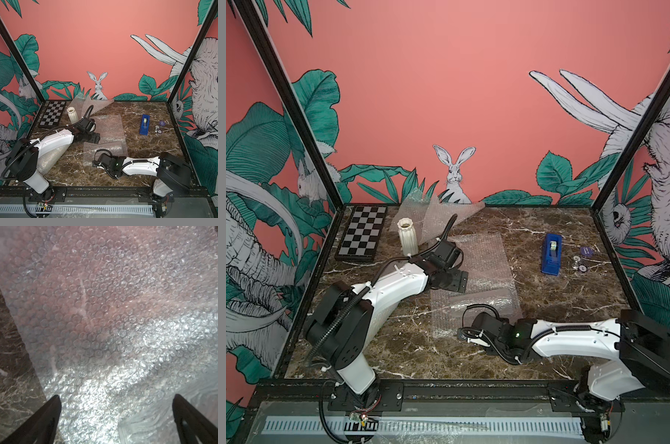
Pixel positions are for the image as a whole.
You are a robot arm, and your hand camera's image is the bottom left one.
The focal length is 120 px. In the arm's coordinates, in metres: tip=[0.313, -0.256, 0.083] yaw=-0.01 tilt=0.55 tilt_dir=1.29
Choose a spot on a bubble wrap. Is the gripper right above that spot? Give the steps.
Bubble wrap: pixel (114, 310)
Going straight down, the gripper lands at: (108, 376)
Offset right in the picture ≈ 0.008 m
Offset up in the picture ≈ 0.080 m
Picture right, in the arm's axes = (cos(yaw), sin(yaw)) = (cos(-0.01), sin(-0.01)) = (1.000, -0.010)
Picture up, in the arm's axes = (-sin(yaw), cos(yaw)) = (0.010, 1.000)
Move = offset right × picture right + offset up × picture up = 0.008 × (1.000, -0.010) + 0.080 × (0.010, 1.000) = (0.009, 0.080) m
Target = tip + move = (0.313, -0.256) + (0.009, 0.080) = (0.322, -0.176) m
Distance to move = √(0.009² + 0.080²) = 0.081 m
Lined up (within 0.02 m)? 0.081 ≥ 0.02, so no
